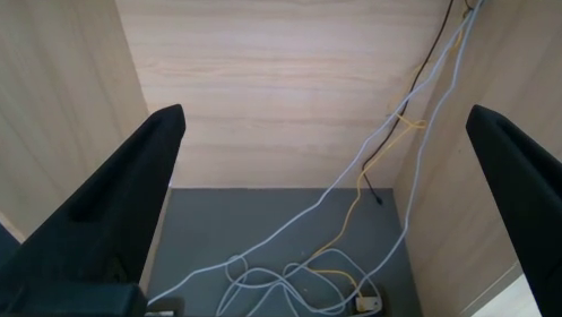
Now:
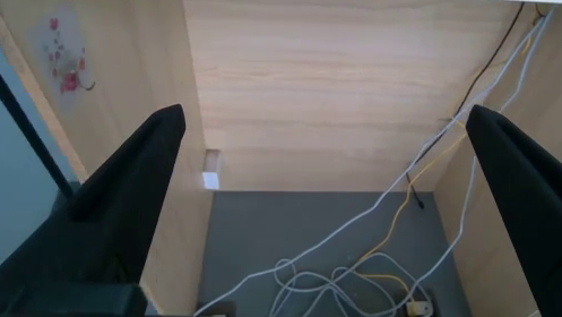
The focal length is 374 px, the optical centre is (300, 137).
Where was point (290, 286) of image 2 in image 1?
[240, 283]
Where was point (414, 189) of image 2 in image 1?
[371, 185]
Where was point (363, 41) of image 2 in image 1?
[299, 36]
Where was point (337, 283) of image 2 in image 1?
[287, 279]
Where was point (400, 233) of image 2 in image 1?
[355, 229]
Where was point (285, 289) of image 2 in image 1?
[235, 285]
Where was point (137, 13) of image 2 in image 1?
[37, 5]
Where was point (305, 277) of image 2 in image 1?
[256, 273]
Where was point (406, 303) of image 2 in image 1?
[355, 299]
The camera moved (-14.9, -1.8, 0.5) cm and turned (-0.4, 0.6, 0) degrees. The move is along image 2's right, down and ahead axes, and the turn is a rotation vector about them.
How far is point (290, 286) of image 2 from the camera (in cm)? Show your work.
Same point in image 1: (240, 283)
Lens distortion: small
Without the rotation = (240, 283) rotated by (0.4, -0.6, 0) degrees = (236, 280)
Parallax in x = 236 − 290 = -54 px
Pixels from centre = 236 − 300 = -64 px
Depth = (focal length × move right − pixels from centre × move ahead) / parallax = (374 × (-14.9) − (-64) × 0.5) / (-54) = (-5572.6 − (-32)) / (-54) = -5540.6 / (-54) = 102.6 cm
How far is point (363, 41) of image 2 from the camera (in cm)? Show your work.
Same point in image 1: (299, 36)
Lens distortion: small
Without the rotation = (299, 36) rotated by (0.4, -0.6, 0) degrees = (295, 33)
Parallax in x = 295 − 363 = -68 px
Pixels from centre = 295 − 300 = -5 px
Depth = (focal length × move right − pixels from centre × move ahead) / parallax = (374 × (-14.9) − (-5) × 0.5) / (-68) = (-5572.6 − (-2.5)) / (-68) = -5570.1 / (-68) = 81.9 cm
